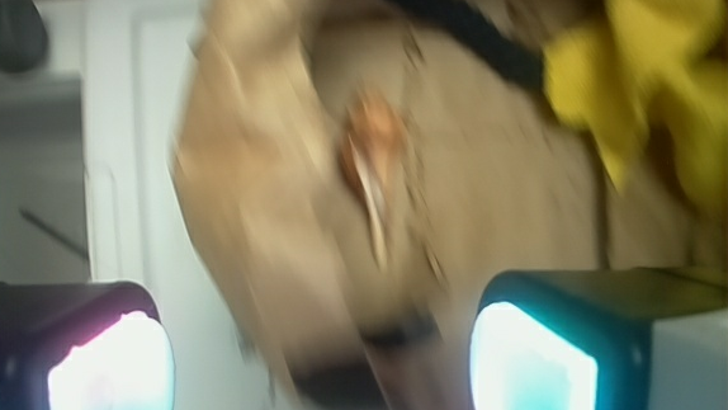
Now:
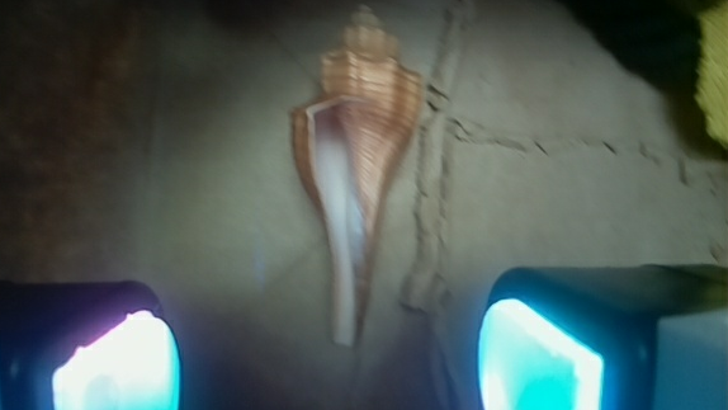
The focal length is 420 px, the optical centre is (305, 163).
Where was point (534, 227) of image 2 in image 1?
[470, 178]
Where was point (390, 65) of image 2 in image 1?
[385, 109]
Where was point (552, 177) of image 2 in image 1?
[475, 149]
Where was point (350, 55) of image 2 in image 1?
[365, 107]
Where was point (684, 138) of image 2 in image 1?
[545, 114]
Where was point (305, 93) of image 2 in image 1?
[331, 125]
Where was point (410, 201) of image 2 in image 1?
[401, 176]
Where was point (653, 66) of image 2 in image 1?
[521, 77]
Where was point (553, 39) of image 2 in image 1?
[464, 72]
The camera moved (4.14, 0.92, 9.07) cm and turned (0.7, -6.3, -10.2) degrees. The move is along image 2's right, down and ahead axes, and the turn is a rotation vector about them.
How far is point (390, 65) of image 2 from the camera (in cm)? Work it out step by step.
In image 1: (385, 109)
Lens distortion: small
With the camera's turn undone = (385, 109) rotated by (-0.7, 6.3, 10.2) degrees = (442, 132)
Disparity in y = 132 - 65 = 67 px
Pixels from centre = 132 - 163 = -31 px
Depth = (focal length * move down - pixels from centre * move ahead) / disparity = (420 * 0.92 - (-31) * 9.07) / 67 = (386.4 - (-281.17)) / 67 = 667.57 / 67 = 10.0 cm
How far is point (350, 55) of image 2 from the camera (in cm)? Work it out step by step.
In image 1: (365, 107)
Lens distortion: small
With the camera's turn undone = (365, 107) rotated by (-0.7, 6.3, 10.2) degrees = (422, 127)
Disparity in x = 422 - 350 = 72 px
Pixels from centre = 422 - 305 = 117 px
Depth = (focal length * move right - pixels from centre * move ahead) / disparity = (420 * 4.14 - 117 * 9.07) / 72 = (1738.8 - 1061.19) / 72 = 677.61 / 72 = 9.4 cm
